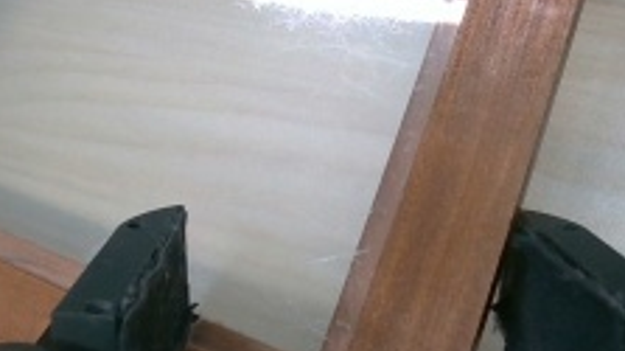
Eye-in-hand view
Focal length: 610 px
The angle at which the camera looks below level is 58°.
